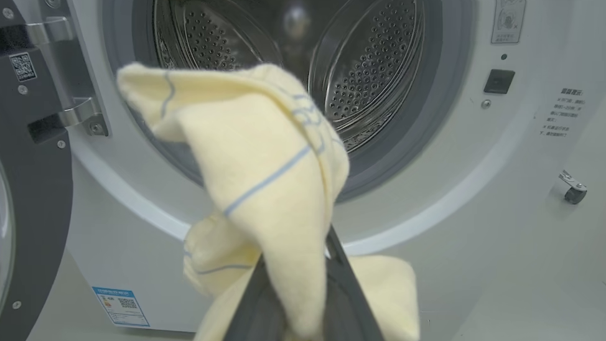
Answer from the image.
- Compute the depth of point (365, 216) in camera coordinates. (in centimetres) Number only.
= 38.1
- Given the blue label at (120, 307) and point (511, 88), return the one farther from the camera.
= blue label at (120, 307)
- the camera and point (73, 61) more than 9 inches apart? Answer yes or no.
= yes
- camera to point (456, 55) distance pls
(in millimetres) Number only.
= 271
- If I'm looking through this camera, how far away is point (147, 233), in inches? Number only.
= 15.0
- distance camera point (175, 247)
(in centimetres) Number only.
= 39.4
